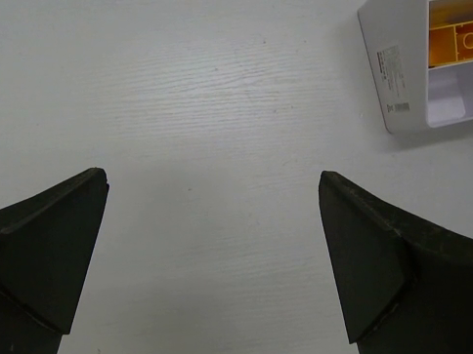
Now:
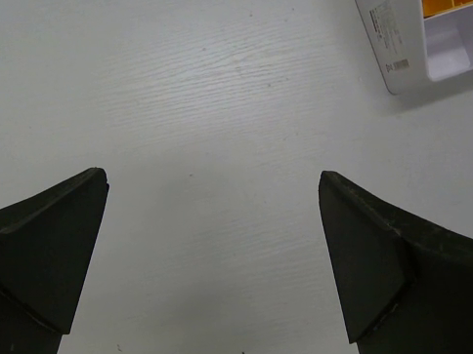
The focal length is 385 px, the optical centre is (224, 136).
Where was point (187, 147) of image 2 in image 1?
[188, 162]
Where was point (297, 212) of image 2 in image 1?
[288, 236]
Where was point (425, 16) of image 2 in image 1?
[430, 65]
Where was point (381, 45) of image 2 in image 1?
[385, 86]
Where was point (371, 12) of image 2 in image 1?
[379, 53]
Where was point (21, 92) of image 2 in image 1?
[33, 89]
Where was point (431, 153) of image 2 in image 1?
[421, 194]
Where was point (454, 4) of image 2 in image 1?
[458, 58]
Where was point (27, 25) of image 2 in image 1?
[48, 25]
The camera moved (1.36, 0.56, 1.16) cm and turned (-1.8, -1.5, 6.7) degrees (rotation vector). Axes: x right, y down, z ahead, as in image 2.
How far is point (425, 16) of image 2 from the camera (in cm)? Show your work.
Match in image 1: (430, 65)
Lens distortion: small
Without the rotation = (430, 65) rotated by (1.8, 1.5, -6.7) degrees = (434, 27)
Disparity in y = 27 - 16 = 11 px
Pixels from centre = 27 - 136 = -109 px
Depth = (focal length * move down - pixels from centre * move ahead) / disparity = (385 * 0.56 - (-109) * 1.16) / 11 = (215.6 - (-126.44)) / 11 = 342.04 / 11 = 31.1 cm
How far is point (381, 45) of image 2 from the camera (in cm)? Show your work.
Match in image 1: (385, 86)
Lens distortion: small
Without the rotation = (385, 86) rotated by (1.8, 1.5, -6.7) degrees = (390, 54)
Disparity in x = 390 - 381 = 9 px, too small to triangulate
Estimated depth ~ 36.3 cm
